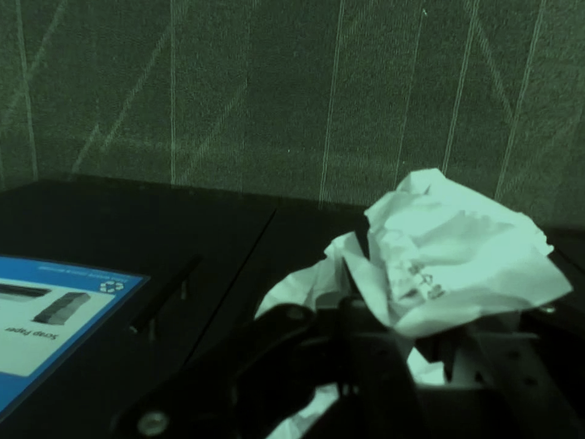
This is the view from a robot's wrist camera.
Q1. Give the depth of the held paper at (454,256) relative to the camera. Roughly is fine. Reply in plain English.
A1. Along the camera's viewing axis, the held paper at (454,256) is 128 mm out.

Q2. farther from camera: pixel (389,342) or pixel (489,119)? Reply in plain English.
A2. Given pixel (389,342) and pixel (489,119), the farther one from the lens is pixel (489,119).

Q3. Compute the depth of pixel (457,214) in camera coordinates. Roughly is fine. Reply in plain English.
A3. From the viewpoint of this photo, pixel (457,214) is 133 mm away.

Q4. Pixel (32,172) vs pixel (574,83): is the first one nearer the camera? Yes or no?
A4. No

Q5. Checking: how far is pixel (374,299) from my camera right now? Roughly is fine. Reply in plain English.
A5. In camera coordinates, pixel (374,299) has a depth of 130 mm.

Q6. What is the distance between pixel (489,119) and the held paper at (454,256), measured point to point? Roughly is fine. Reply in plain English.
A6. Going straight from pixel (489,119) to the held paper at (454,256) covers 796 mm.

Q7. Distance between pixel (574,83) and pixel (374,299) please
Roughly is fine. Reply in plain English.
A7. The straight-line distance between pixel (574,83) and pixel (374,299) is 863 mm.

